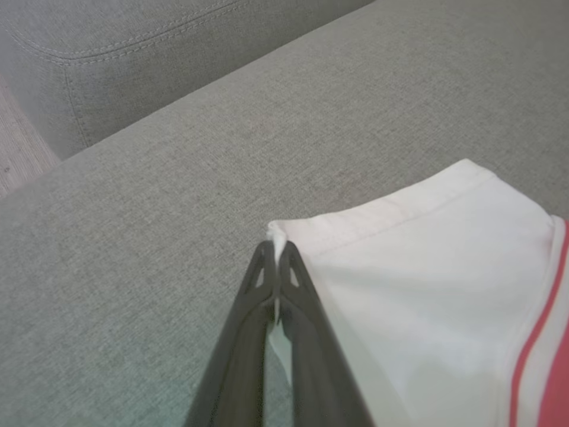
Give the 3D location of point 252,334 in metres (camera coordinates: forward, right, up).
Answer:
(0.067, -0.008, -0.029)

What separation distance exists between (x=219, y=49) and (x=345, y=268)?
26.2 centimetres

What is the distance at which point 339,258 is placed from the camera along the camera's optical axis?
0.128m

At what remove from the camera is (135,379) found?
104mm

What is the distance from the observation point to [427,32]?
22.3 cm

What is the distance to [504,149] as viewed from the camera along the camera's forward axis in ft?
0.552

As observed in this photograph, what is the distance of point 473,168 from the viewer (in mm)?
158

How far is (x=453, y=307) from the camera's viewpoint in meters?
0.121

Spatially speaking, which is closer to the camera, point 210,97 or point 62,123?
point 210,97

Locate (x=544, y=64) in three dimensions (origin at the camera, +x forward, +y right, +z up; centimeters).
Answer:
(21.4, 19.3, 11.0)

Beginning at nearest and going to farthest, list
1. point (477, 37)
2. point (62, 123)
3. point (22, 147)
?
point (477, 37)
point (62, 123)
point (22, 147)

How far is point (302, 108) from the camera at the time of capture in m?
0.176

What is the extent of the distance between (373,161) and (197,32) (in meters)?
0.220

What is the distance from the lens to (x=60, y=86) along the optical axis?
0.239m

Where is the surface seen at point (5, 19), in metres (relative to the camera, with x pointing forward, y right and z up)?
(0.237, -0.245, 0.172)

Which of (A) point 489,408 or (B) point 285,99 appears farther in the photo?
(B) point 285,99

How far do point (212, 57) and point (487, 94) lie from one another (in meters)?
0.237

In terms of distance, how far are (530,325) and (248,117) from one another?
0.171 meters

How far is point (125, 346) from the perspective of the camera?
109 millimetres

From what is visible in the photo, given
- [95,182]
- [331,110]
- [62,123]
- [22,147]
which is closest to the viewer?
[95,182]

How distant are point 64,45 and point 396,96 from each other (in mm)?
264

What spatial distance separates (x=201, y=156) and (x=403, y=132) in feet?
0.377

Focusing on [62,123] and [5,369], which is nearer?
[5,369]
